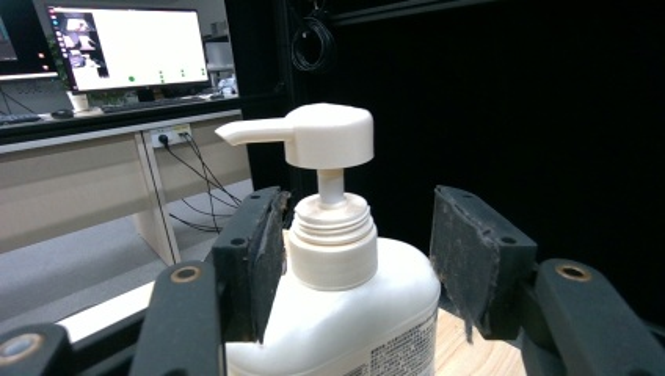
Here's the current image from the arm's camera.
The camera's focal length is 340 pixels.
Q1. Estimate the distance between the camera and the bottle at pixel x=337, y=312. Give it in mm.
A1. Roughly 126 millimetres.

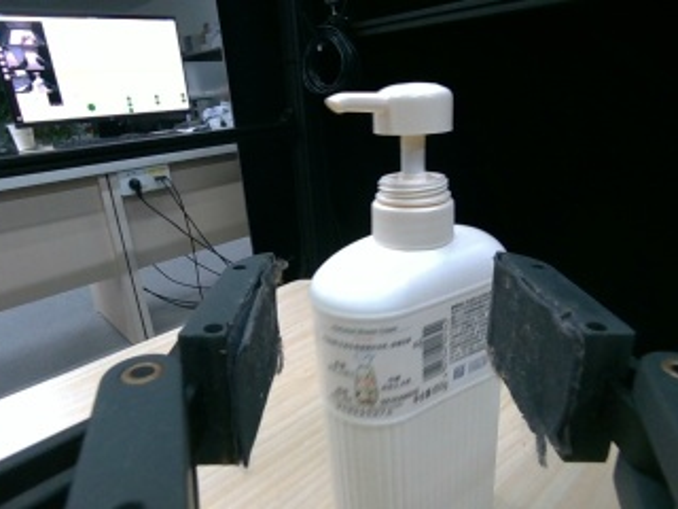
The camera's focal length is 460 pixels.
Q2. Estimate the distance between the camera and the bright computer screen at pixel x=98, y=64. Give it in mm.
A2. Roughly 1687 millimetres.

